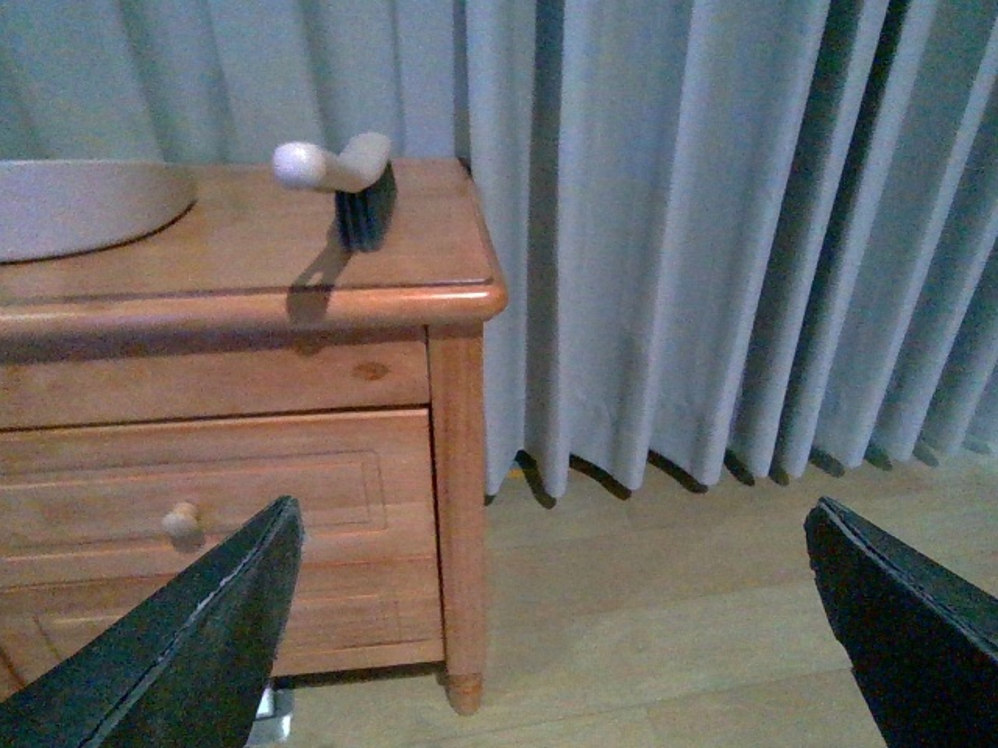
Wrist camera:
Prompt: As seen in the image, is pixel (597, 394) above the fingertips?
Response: Yes

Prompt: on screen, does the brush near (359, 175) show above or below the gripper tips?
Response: Above

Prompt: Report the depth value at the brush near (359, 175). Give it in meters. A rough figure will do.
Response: Around 0.43 m

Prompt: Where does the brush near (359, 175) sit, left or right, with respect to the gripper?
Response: Left

